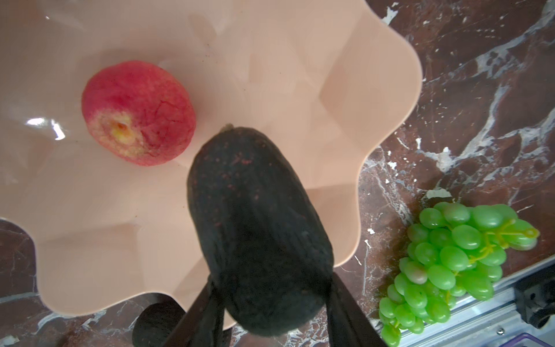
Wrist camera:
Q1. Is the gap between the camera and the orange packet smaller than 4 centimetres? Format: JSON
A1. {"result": null}

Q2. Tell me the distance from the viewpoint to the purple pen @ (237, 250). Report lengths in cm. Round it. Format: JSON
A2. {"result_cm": null}

Q3. Guess how far the spot at (248, 168) is from the lens. Report lengths in cm. Round it. Format: JSON
A3. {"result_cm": 7}

Q4. Estimate the camera's range to the red fruit. Report lengths in cm. Round it. Format: JSON
A4. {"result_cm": 10}

Q5. At which pixel can you see the fruit bowl, and how far away, in cm? Format: JSON
A5. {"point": [315, 99], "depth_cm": 13}

